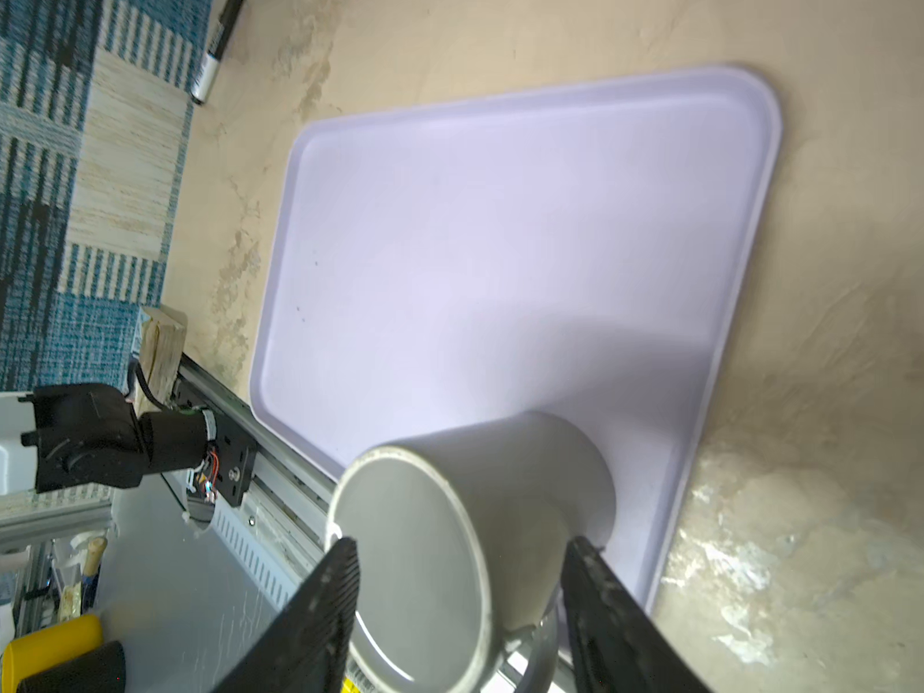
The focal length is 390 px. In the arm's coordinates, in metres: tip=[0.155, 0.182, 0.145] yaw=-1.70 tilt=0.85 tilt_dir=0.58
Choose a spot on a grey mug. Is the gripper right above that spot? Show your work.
Grey mug: pixel (512, 480)
Going straight down, the gripper lands at: (511, 532)
Offset right in the picture ≈ -0.007 m
Offset up in the picture ≈ 0.011 m
Picture right, in the arm's axes = (cos(yaw), sin(yaw)) = (cos(-1.70), sin(-1.70)) = (-0.129, -0.992)
Picture up, in the arm's axes = (-sin(yaw), cos(yaw)) = (0.992, -0.129)
Move = offset right × picture right + offset up × picture up = -0.007 × (-0.129, -0.992) + 0.011 × (0.992, -0.129) = (0.012, 0.006) m
Goal = tip + move = (0.155, 0.182) + (0.012, 0.006) = (0.167, 0.188) m
Distance to move = √(0.012² + 0.006²) = 0.013 m
Lined up (within 0.02 m)? 0.013 < 0.02, so yes
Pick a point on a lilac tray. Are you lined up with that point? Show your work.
Lilac tray: pixel (512, 239)
Going straight down, the gripper lands at: (511, 532)
Offset right in the picture ≈ -0.049 m
Offset up in the picture ≈ 0.128 m
Picture right, in the arm's axes = (cos(yaw), sin(yaw)) = (cos(-1.70), sin(-1.70)) = (-0.129, -0.992)
Picture up, in the arm's axes = (-sin(yaw), cos(yaw)) = (0.992, -0.129)
Move = offset right × picture right + offset up × picture up = -0.049 × (-0.129, -0.992) + 0.128 × (0.992, -0.129) = (0.133, 0.032) m
Goal = tip + move = (0.155, 0.182) + (0.133, 0.032) = (0.288, 0.214) m
Distance to move = √(0.133² + 0.032²) = 0.137 m
Lined up (within 0.02 m)? 0.137 ≥ 0.02, so no
